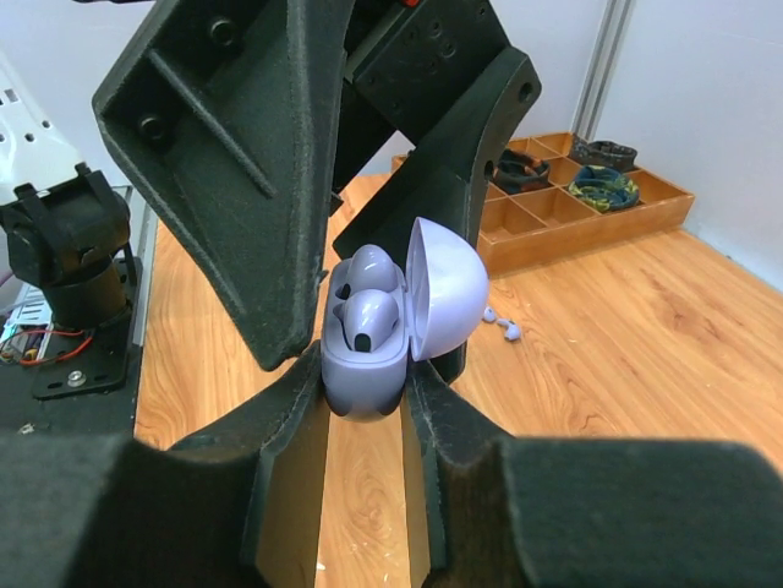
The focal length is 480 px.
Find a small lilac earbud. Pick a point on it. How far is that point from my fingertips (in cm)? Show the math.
Where the fingertips would meet: pixel (367, 353), depth ≈ 14.9 cm
Small lilac earbud: pixel (371, 312), depth ≈ 10.7 cm
Forward = object depth − fingertip depth = 10.7 − 14.9 = -4.2 cm
Right of the fingertips ≈ 0.3 cm
Down from the fingertips ≈ -1.5 cm
Total distance = √(forward² + right² + down²) = √((-4.2)² + 0.3² + (-1.5)²) = 4.5 cm
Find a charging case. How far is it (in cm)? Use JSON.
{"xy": [442, 290], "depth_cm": 10.1}
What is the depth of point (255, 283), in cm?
10.0
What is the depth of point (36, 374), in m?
0.41
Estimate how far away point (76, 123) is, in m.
0.63
